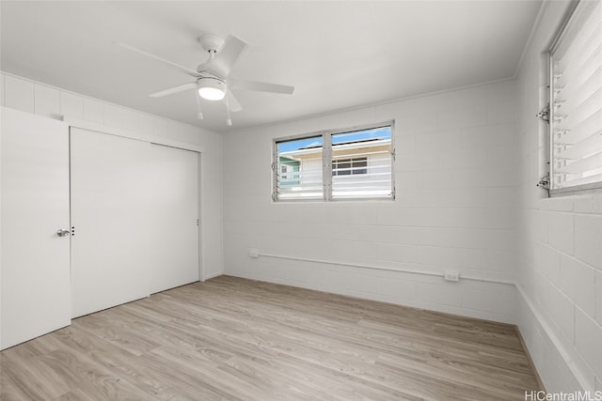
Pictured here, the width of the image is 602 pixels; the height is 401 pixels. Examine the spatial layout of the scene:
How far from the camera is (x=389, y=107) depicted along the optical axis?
344 cm

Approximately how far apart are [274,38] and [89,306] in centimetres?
348

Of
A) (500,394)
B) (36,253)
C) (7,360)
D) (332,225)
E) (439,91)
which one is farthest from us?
(332,225)

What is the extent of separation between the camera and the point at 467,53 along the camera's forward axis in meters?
2.32

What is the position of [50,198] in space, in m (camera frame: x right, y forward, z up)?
(-2.48, 2.70, 0.02)

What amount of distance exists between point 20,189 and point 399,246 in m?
3.94

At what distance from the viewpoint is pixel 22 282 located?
2.49m

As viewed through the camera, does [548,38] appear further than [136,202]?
No

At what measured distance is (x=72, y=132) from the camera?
3027mm

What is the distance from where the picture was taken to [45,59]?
2379mm

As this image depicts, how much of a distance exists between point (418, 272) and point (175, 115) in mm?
3871

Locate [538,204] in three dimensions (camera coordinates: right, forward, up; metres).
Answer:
(1.69, 1.94, -0.03)

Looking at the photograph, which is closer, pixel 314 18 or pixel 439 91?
pixel 314 18

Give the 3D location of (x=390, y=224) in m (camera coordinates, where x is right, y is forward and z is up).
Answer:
(1.13, 3.42, -0.31)

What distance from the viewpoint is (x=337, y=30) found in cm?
201

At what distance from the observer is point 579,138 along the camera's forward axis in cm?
135

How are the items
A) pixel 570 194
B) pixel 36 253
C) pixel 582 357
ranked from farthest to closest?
pixel 36 253, pixel 570 194, pixel 582 357

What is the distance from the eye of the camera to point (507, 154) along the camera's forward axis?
2805 mm

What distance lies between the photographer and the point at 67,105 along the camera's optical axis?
3.02m

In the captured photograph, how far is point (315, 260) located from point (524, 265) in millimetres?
2369

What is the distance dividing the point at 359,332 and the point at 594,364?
176 centimetres

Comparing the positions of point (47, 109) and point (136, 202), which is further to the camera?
point (136, 202)

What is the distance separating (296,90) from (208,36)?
1.23 metres
